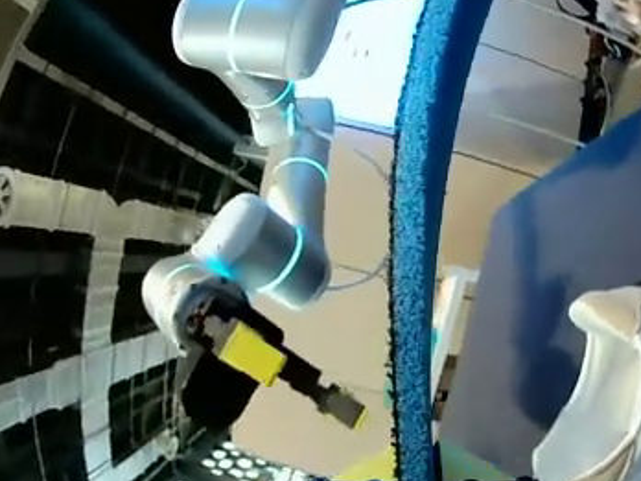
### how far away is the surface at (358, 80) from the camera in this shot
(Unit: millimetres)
Close to 1864 millimetres.

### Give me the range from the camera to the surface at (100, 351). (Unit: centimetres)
Approximately 541.6 centimetres.

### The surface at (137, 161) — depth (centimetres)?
Roughly 544.4 centimetres.

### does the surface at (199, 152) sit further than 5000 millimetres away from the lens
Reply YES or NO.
YES

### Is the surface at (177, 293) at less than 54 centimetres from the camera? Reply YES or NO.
YES

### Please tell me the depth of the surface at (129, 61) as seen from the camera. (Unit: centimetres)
Approximately 400.9 centimetres.

